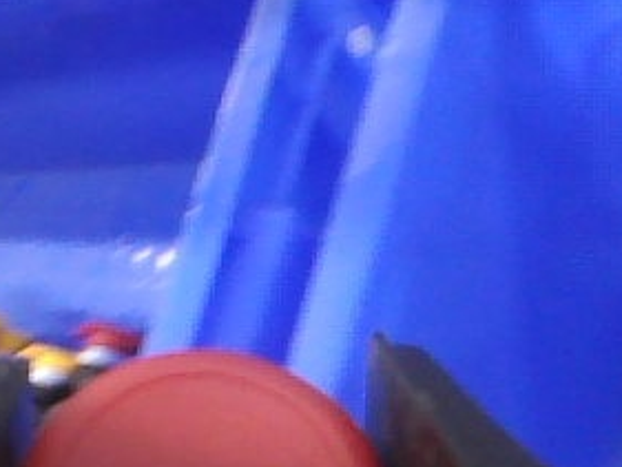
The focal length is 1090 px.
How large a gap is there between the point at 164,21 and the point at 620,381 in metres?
0.219

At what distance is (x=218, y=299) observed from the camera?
30.9cm

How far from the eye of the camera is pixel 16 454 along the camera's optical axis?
0.100 metres

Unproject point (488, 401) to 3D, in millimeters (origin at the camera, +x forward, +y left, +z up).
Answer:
(317, -48, -46)

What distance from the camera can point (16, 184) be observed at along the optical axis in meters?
0.653

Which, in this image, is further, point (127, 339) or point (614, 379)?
point (127, 339)

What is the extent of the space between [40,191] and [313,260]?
1.124ft

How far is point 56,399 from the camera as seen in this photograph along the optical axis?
522 millimetres

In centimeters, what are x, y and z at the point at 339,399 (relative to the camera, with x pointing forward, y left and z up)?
(26.5, -0.6, -3.9)

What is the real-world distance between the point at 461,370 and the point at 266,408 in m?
0.199

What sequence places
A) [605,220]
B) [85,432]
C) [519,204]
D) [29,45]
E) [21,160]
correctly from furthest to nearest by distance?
[21,160] > [29,45] > [605,220] > [519,204] > [85,432]

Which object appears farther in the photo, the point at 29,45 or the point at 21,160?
the point at 21,160

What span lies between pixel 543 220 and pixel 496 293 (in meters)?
0.037

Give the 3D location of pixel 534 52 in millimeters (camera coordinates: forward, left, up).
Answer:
(344, -68, 56)

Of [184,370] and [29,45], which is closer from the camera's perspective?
[184,370]

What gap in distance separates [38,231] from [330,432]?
533 millimetres

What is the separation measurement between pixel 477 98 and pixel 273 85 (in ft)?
0.196

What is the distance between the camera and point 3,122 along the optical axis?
590 millimetres

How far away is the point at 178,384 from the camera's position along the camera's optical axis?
11.3cm

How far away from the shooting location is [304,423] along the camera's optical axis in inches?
4.42

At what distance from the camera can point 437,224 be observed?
0.979ft

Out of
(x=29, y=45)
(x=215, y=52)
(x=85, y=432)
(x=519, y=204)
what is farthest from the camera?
(x=29, y=45)

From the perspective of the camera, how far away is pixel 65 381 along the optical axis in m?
0.521
